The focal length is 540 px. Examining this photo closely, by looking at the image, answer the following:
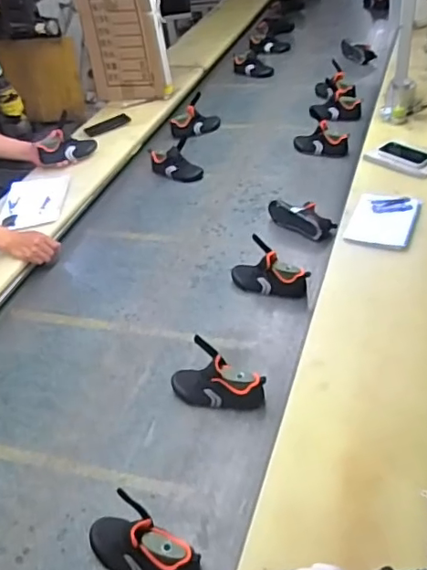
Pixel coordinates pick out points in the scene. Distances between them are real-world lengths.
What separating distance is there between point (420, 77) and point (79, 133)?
1.36 meters

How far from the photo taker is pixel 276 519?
0.82 meters

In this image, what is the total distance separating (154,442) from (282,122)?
144.5 cm

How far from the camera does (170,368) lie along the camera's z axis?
1153 mm

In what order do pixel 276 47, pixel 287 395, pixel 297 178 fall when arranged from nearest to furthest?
1. pixel 287 395
2. pixel 297 178
3. pixel 276 47

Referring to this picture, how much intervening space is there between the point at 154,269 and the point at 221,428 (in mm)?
551

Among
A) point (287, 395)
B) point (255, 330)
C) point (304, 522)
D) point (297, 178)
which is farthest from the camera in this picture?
point (297, 178)

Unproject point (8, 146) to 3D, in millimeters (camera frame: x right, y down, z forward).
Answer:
(-675, -455, 1825)

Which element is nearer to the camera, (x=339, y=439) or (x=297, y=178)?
(x=339, y=439)

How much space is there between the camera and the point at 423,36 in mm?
2433

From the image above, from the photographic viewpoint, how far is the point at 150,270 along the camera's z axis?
1439mm

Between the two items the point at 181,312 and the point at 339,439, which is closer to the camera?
the point at 339,439

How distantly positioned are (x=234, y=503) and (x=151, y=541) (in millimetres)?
163

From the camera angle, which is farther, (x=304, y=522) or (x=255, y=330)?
(x=255, y=330)

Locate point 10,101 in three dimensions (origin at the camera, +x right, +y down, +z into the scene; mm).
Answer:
(-817, -736, 2235)

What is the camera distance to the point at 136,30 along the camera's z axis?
214.4 cm

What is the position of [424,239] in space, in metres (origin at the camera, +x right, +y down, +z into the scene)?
(0.517, -0.111, 1.303)

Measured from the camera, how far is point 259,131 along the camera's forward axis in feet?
6.72

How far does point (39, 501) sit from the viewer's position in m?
0.95

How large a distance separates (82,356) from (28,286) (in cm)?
31.8

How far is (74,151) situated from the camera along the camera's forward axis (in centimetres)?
183.4

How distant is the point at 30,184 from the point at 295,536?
1.36m

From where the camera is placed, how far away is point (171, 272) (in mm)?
1422
